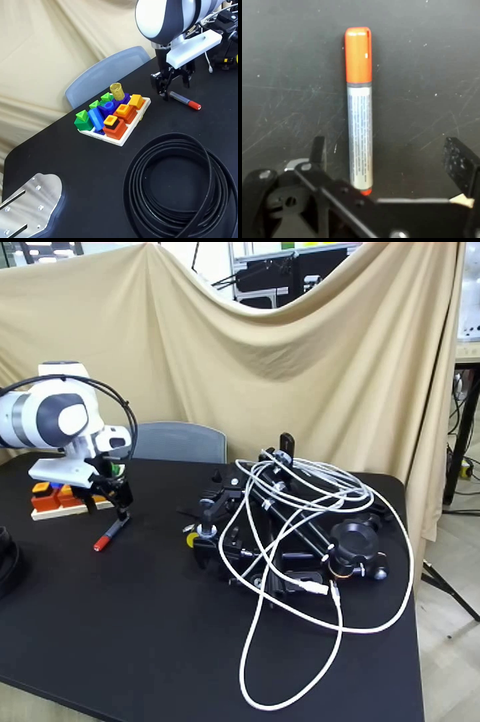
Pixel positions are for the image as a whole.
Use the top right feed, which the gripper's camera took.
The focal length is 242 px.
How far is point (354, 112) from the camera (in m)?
0.178
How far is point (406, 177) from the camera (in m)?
0.217
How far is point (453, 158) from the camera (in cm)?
14.8
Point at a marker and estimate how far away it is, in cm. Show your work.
Location: (359, 115)
Endpoints: (347, 111), (372, 110)
Size in the image = sqrt((372 - 347)^2 + (111 - 110)^2) = 25 px
Physical size ≈ 1.8 cm
Depth = focal length * physical size / size in the image = 242 * 1.8 / 25 = 17.4 cm
